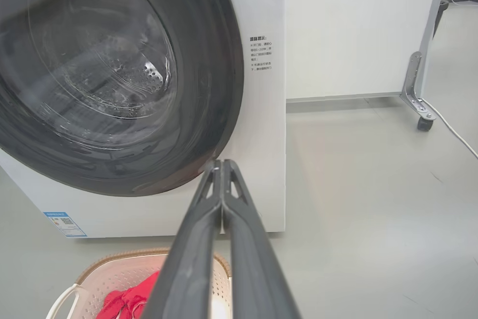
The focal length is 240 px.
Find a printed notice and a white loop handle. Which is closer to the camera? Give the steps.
Printed notice: pixel (260, 45), depth ≈ 34.3 cm
White loop handle: pixel (72, 290), depth ≈ 43.8 cm
Compare the depths: 34.3 < 43.8
Closer to the camera: printed notice
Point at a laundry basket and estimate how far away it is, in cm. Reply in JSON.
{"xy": [118, 271], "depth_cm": 51.2}
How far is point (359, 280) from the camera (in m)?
0.51
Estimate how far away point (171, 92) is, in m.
0.39
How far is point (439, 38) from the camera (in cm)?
165.7
